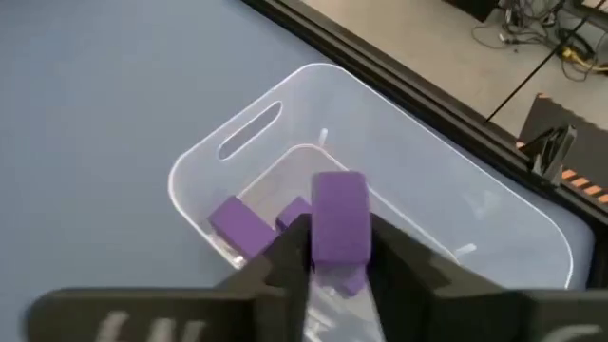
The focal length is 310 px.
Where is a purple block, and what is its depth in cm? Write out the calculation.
Position in the image: (241, 228)
Endpoints: (228, 242), (255, 212)
Size in pixels = sqrt((255 - 228)^2 + (242 - 212)^2) = 40 px
True size: about 2.6 cm
Distance from the camera = focal length * true size / size in pixels = 310 * 2.6 / 40 = 20.1 cm
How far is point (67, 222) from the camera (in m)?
0.210
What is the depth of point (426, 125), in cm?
31.2
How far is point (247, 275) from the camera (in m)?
0.063
